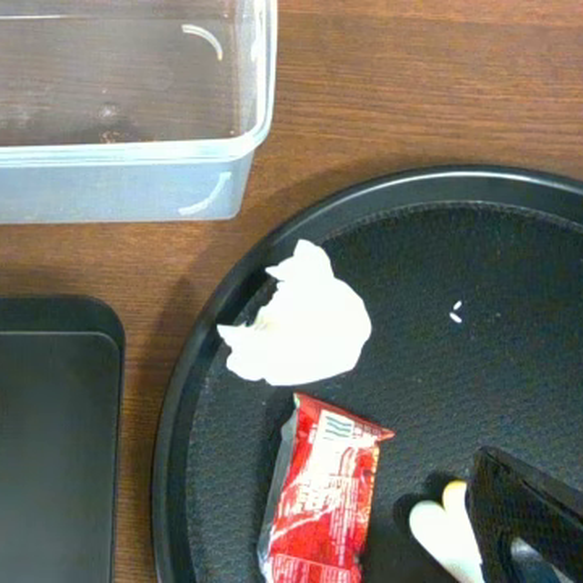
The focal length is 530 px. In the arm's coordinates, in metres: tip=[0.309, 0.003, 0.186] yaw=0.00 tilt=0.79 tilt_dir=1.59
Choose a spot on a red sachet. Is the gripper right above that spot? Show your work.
Red sachet: pixel (321, 488)
Spot straight below the gripper: (221, 479)
Gap right in the picture ≈ 0.050 m
Gap up in the picture ≈ -0.004 m
Picture right, in the arm's axes = (cos(yaw), sin(yaw)) = (cos(0.00), sin(0.00)) = (1.000, 0.000)
Picture up, in the arm's axes = (-sin(yaw), cos(yaw)) = (0.000, 1.000)
Move = gap right * picture right + gap up * picture up = 0.050 * (1.000, 0.000) + (-0.004) * (0.000, 1.000) = (0.050, -0.004) m
Target = tip + move = (0.309, 0.003) + (0.050, -0.004) = (0.359, -0.001) m
Distance to move = sqrt(0.050^2 + (-0.004)^2) = 0.050 m
Lined up (within 0.02 m)? 0.050 >= 0.02, so no
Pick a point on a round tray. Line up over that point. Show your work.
Round tray: pixel (577, 378)
Spot straight below the gripper: (221, 479)
Gap right in the picture ≈ 0.199 m
Gap up in the picture ≈ 0.055 m
Picture right, in the arm's axes = (cos(yaw), sin(yaw)) = (cos(0.00), sin(0.00)) = (1.000, 0.000)
Picture up, in the arm's axes = (-sin(yaw), cos(yaw)) = (0.000, 1.000)
Move = gap right * picture right + gap up * picture up = 0.199 * (1.000, 0.000) + 0.055 * (0.000, 1.000) = (0.199, 0.055) m
Target = tip + move = (0.309, 0.003) + (0.199, 0.055) = (0.508, 0.058) m
Distance to move = sqrt(0.199^2 + 0.055^2) = 0.206 m
Lined up to begin with (within 0.02 m)? 0.206 >= 0.02, so no
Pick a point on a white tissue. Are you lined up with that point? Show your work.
White tissue: pixel (300, 347)
Spot straight below the gripper: (221, 479)
Gap right in the picture ≈ 0.039 m
Gap up in the picture ≈ 0.062 m
Picture right, in the arm's axes = (cos(yaw), sin(yaw)) = (cos(0.00), sin(0.00)) = (1.000, 0.000)
Picture up, in the arm's axes = (-sin(yaw), cos(yaw)) = (0.000, 1.000)
Move = gap right * picture right + gap up * picture up = 0.039 * (1.000, 0.000) + 0.062 * (0.000, 1.000) = (0.039, 0.062) m
Target = tip + move = (0.309, 0.003) + (0.039, 0.062) = (0.348, 0.065) m
Distance to move = sqrt(0.039^2 + 0.062^2) = 0.073 m
Lined up (within 0.02 m)? 0.073 >= 0.02, so no
